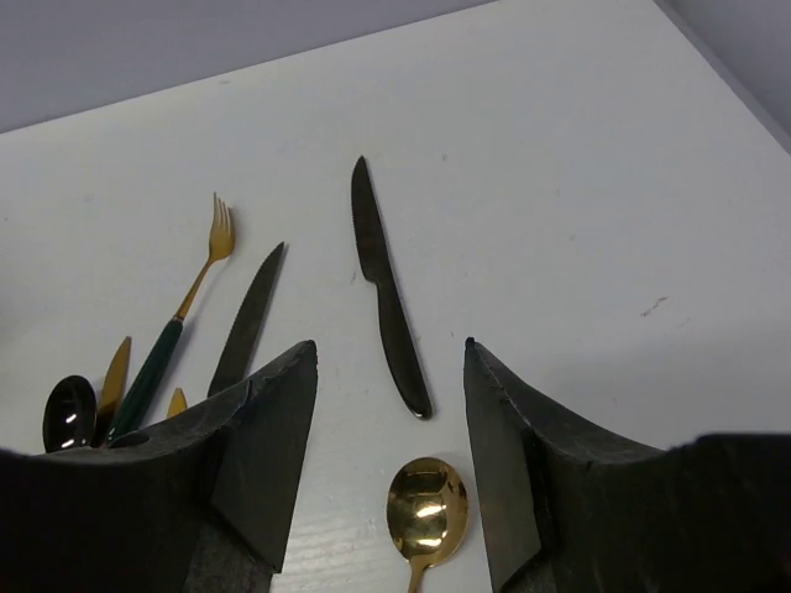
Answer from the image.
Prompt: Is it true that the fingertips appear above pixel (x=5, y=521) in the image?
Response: Yes.

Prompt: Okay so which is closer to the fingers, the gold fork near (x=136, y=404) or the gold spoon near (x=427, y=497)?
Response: The gold spoon.

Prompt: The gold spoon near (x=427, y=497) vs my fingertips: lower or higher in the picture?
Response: Lower.

